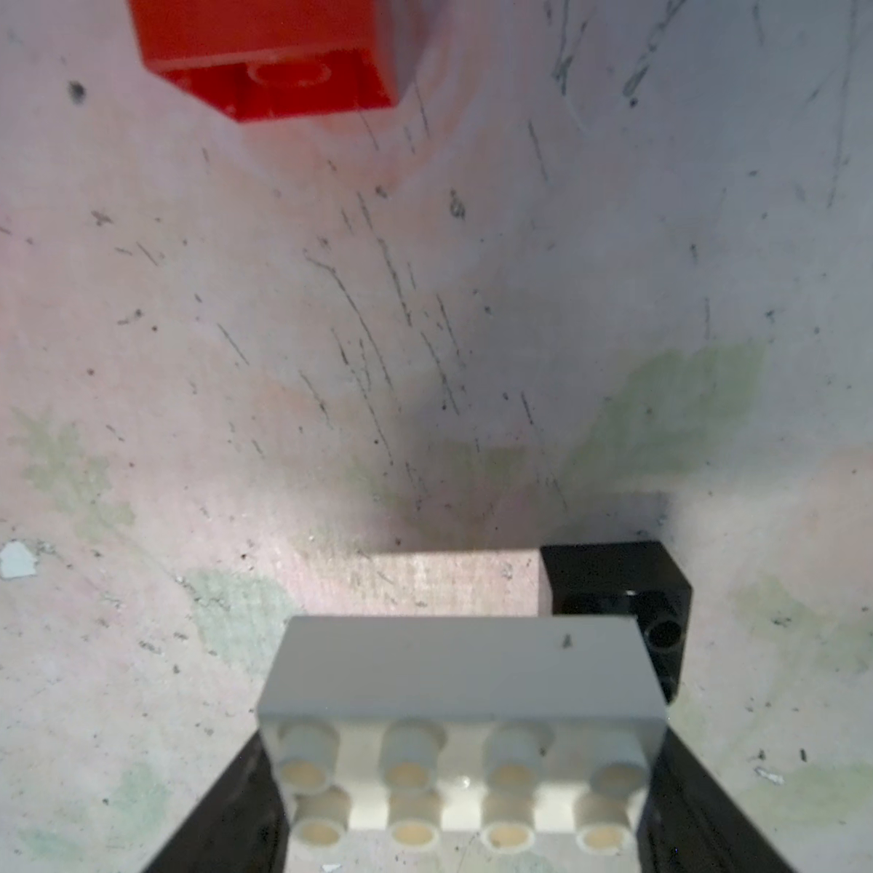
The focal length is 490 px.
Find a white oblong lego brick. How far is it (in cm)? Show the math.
Location: (305, 765)
Endpoints: (300, 794), (311, 722)
Apparent size = sqrt((311 - 300)**2 + (794 - 722)**2) = 73 px
Actual size ~ 1.1 cm
Distance = focal length * actual size / apparent size = 490 * 1.1 / 73 = 7.4 cm
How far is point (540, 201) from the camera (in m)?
0.102
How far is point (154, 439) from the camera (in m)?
0.119
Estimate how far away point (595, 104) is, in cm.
9.6
